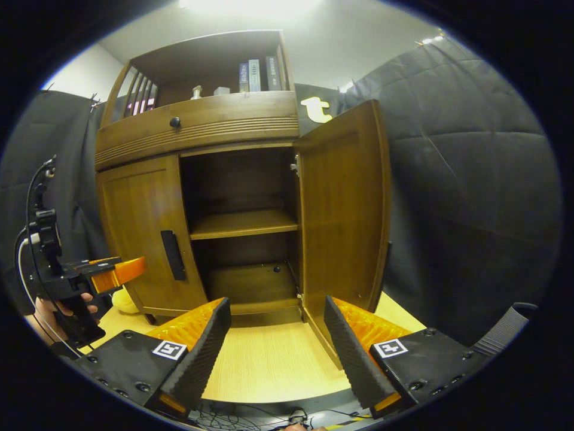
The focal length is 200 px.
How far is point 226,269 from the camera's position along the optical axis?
79.4 centimetres

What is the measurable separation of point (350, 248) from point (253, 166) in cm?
60.8

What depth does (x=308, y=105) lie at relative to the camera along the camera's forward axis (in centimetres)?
110.4

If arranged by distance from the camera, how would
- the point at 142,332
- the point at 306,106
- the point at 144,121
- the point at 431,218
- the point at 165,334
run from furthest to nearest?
1. the point at 306,106
2. the point at 431,218
3. the point at 142,332
4. the point at 144,121
5. the point at 165,334

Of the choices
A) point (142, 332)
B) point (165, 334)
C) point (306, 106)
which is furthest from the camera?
point (306, 106)

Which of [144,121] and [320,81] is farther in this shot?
[320,81]

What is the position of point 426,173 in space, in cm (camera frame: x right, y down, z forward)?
(65.1, -22.2, 69.9)

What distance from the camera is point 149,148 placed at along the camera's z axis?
13.43 inches

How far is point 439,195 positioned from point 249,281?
922 mm

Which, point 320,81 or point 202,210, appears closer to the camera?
point 202,210

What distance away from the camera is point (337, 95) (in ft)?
3.809

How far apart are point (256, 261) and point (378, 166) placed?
766 mm

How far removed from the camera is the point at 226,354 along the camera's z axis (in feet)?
1.276

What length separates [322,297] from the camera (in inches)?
14.43

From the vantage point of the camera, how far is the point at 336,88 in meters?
1.150

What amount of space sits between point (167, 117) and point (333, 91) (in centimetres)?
131.9

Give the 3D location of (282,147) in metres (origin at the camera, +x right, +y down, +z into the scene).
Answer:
(-0.009, -0.185, 0.434)

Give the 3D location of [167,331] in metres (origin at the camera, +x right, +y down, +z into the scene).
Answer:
(-0.070, 0.078, 0.077)

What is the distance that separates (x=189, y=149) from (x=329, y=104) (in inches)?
47.71

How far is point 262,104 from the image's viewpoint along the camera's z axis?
375 mm

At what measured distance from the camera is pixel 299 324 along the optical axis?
1.763ft

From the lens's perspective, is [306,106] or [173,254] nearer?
[173,254]

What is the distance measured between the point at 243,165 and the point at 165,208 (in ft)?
1.388
